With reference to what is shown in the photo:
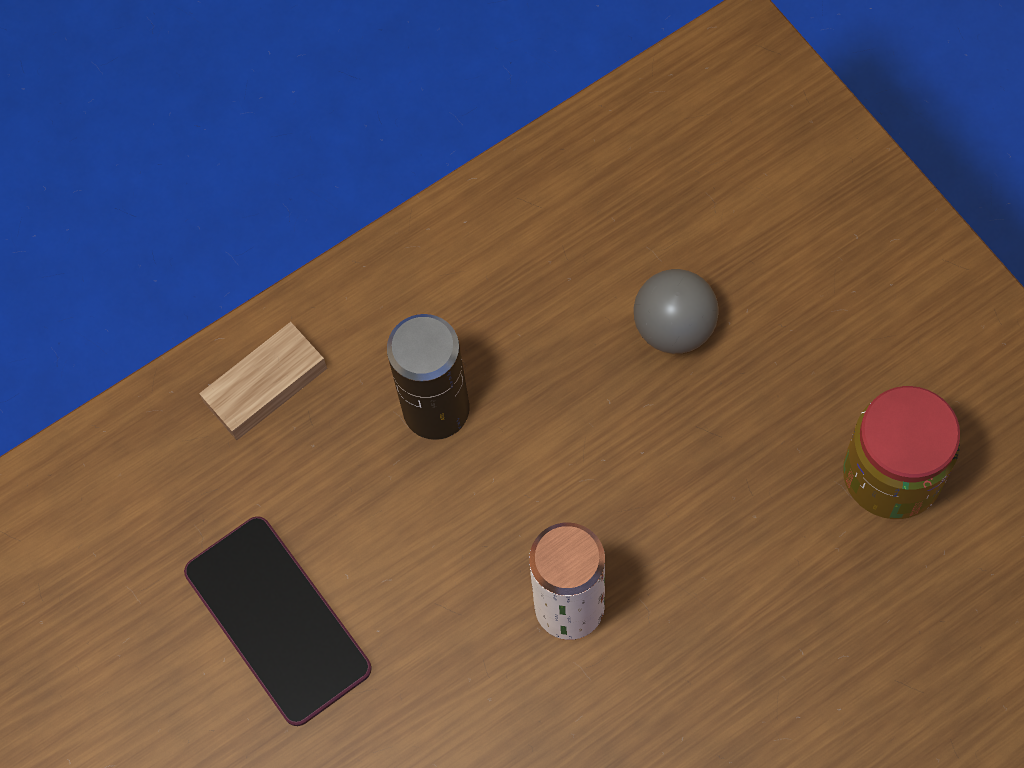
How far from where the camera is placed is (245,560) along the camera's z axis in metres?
1.50

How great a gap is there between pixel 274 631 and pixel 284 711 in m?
0.06

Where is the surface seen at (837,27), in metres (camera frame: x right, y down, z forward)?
(0.393, -0.431, 2.349)

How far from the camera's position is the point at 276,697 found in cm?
145.6

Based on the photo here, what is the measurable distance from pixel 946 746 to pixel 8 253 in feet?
4.32

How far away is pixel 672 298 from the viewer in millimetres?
1499

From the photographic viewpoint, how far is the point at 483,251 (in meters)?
1.59

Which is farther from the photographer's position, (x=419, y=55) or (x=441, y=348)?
(x=419, y=55)

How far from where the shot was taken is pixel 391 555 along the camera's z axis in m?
1.50

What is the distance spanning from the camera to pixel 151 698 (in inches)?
57.79

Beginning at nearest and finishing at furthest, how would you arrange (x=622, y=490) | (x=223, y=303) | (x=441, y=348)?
(x=441, y=348), (x=622, y=490), (x=223, y=303)

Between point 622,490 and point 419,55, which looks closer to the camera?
point 622,490

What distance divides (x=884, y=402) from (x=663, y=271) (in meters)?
0.21

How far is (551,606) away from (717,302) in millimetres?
294

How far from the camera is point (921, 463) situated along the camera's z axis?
4.621ft

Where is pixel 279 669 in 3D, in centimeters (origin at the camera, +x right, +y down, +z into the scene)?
(-17.5, 21.5, 146.4)

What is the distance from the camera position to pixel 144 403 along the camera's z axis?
1.56 metres
